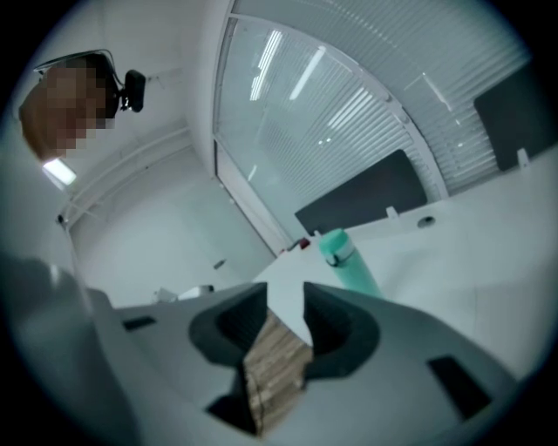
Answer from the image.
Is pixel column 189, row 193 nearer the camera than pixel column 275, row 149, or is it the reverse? pixel column 275, row 149
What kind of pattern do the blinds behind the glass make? Thin parallel stripes
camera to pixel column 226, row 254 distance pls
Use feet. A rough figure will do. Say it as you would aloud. seven feet
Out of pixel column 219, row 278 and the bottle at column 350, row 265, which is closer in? the bottle at column 350, row 265
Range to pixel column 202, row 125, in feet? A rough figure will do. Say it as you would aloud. five feet
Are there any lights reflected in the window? Yes, bright strips of light.
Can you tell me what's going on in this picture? A fisheye view from a gripper shows its dark fingertips in front of a white table with a teal bottle on it, in a bright room with a large window and a person wearing a head-mounted device at the upper left.
